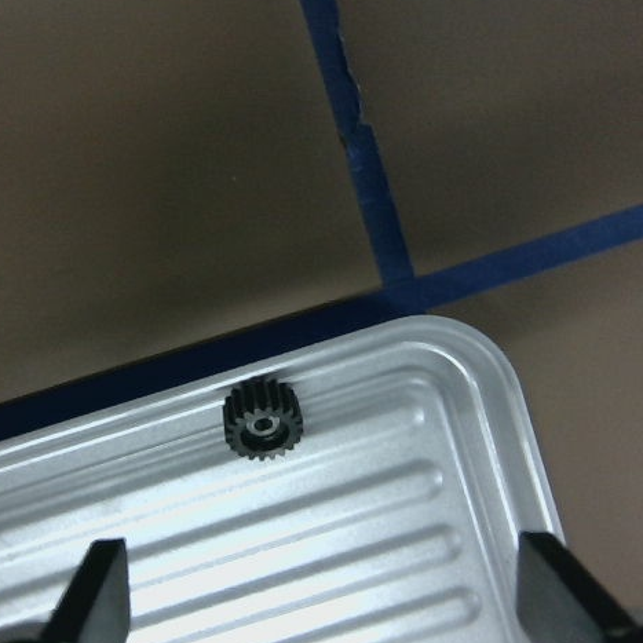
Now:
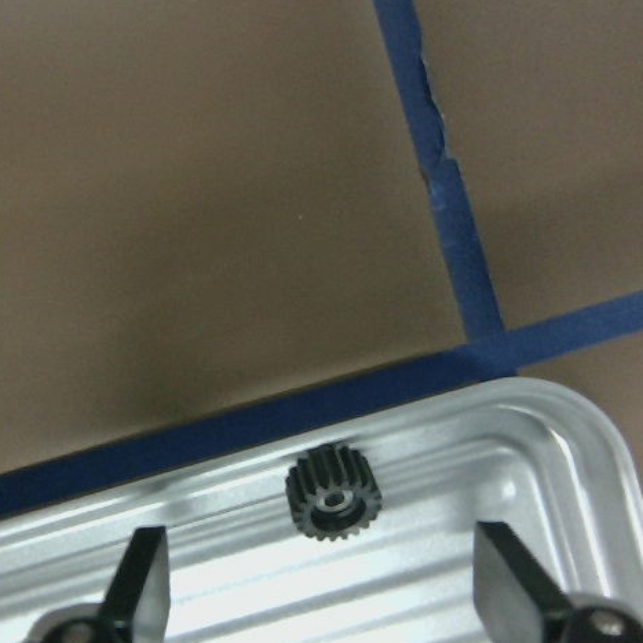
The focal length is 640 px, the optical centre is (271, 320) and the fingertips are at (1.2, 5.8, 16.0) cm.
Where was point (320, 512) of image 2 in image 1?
[251, 435]
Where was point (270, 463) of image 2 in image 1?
[209, 395]
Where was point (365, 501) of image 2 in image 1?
[288, 426]
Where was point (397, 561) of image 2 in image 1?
[322, 478]
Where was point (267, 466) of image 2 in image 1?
[208, 398]
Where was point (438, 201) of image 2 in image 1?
[356, 163]
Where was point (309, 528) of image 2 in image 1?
[240, 448]
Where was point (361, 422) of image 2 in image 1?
[287, 356]
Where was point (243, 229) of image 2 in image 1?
[185, 189]
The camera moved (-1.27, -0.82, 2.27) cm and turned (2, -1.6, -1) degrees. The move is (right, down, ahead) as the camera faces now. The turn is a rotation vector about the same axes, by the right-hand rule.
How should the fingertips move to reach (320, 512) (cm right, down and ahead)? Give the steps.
Same point in image 1: (251, 435)
Lens distortion: small
With the camera's turn undone = (251, 435) rotated by (-2, 1.6, 1) degrees = (267, 458)
Parallax in y = 458 - 512 = -54 px
Pixels from centre = 458 - 320 = 138 px
Depth = (focal length * move down - pixels from centre * move ahead) / parallax = (640 * (-0.82) - 138 * 2.27) / (-54) = (-524.8 - 313.26) / (-54) = -838.06 / (-54) = 15.5 cm
Right of the camera = (x - centre x) * depth / focal length = (320 - 271) * 15.5 / 640 = 1.2 cm
Down from the camera = (y - centre y) * depth / focal length = (512 - 320) * 15.5 / 640 = 4.7 cm
From the fingertips = (right, down, depth) - fingertips = (1.2, 4.7, 15.5) - (1.2, 5.8, 16.0) = (0.0, -1.1, -0.5) cm
Between the fingers? maybe
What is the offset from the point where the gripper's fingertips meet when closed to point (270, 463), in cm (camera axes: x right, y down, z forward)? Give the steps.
Same point in image 1: (209, 395)
Lens distortion: small
With the camera's turn undone = (209, 395) rotated by (-2, 1.6, 1) degrees = (225, 417)
Parallax in y = 417 - 463 = -46 px
Pixels from centre = 417 - 320 = 97 px
Depth = (focal length * move down - pixels from centre * move ahead) / parallax = (640 * (-0.82) - 97 * 2.27) / (-46) = (-524.8 - 220.19) / (-46) = -744.99 / (-46) = 16.2 cm
Right of the camera = (x - centre x) * depth / focal length = (270 - 271) * 16.2 / 640 = 0.0 cm
Down from the camera = (y - centre y) * depth / focal length = (463 - 320) * 16.2 / 640 = 3.6 cm
From the fingertips = (right, down, depth) - fingertips = (0.0, 3.6, 16.2) - (1.2, 5.8, 16.0) = (-1.2, -2.2, 0.2) cm
Between the fingers? no
